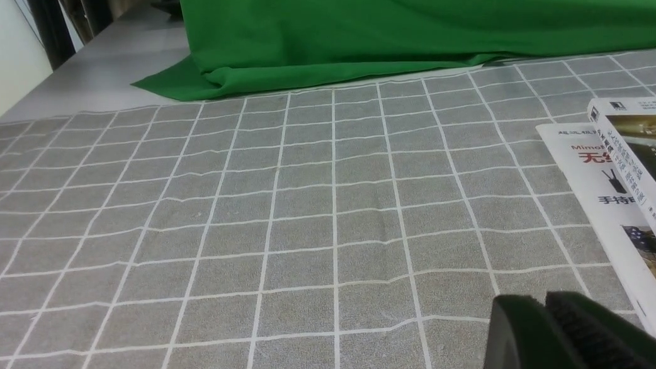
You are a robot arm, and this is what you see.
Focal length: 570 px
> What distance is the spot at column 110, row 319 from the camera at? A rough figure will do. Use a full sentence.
The spot at column 110, row 319 has a depth from the camera of 37 centimetres.
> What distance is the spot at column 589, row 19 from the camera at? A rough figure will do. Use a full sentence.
The spot at column 589, row 19 has a depth from the camera of 63 centimetres.
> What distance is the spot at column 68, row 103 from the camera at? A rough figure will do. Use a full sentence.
The spot at column 68, row 103 has a depth from the camera of 71 centimetres.
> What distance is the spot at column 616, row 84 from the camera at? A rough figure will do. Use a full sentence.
The spot at column 616, row 84 has a depth from the camera of 56 centimetres.
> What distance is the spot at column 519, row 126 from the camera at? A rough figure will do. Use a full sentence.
The spot at column 519, row 126 has a depth from the camera of 51 centimetres.
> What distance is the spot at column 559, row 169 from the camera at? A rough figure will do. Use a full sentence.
The spot at column 559, row 169 has a depth from the camera of 45 centimetres.
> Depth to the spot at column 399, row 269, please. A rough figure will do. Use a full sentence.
The spot at column 399, row 269 appears at a camera distance of 37 centimetres.
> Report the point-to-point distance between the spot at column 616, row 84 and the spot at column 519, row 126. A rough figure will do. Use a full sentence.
The spot at column 616, row 84 and the spot at column 519, row 126 are 13 centimetres apart.
